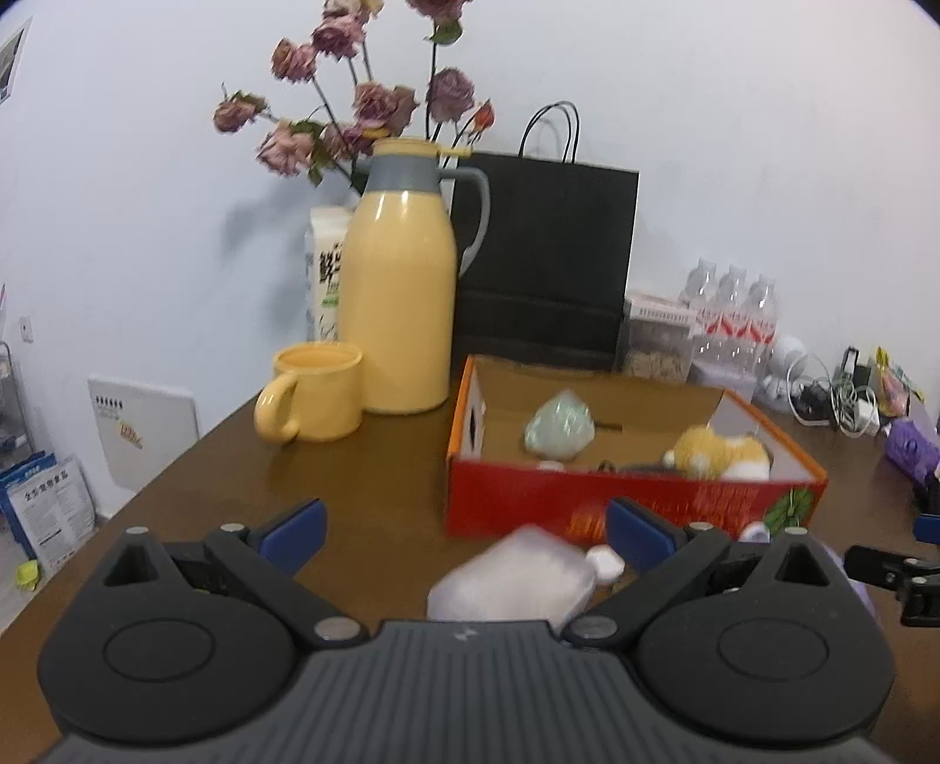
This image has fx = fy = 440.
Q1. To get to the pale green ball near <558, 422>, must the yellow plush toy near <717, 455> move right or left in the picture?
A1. Left

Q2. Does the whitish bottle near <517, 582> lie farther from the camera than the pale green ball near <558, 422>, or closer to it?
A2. Closer

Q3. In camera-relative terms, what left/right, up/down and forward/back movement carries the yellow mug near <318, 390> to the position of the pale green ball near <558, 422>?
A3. Right 23.2 centimeters, then down 3.1 centimeters, then back 0.4 centimeters

